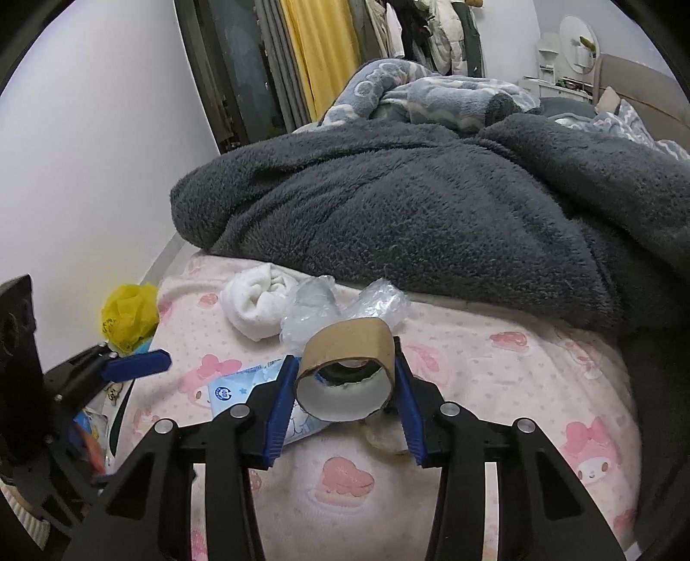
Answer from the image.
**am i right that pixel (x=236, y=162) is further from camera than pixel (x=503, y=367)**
Yep.

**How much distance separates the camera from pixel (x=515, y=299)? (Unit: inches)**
6.3 inches.

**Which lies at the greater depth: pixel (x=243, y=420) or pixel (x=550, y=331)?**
Pixel (x=550, y=331).

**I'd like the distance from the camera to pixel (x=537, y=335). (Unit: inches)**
6.3 inches.

